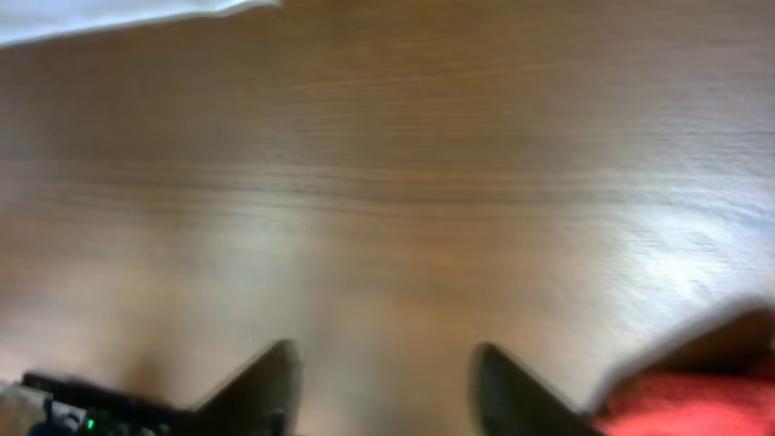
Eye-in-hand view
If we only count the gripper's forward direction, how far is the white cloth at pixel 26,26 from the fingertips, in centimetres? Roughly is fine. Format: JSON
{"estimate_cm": 15}
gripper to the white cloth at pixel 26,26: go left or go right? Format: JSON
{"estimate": "left"}
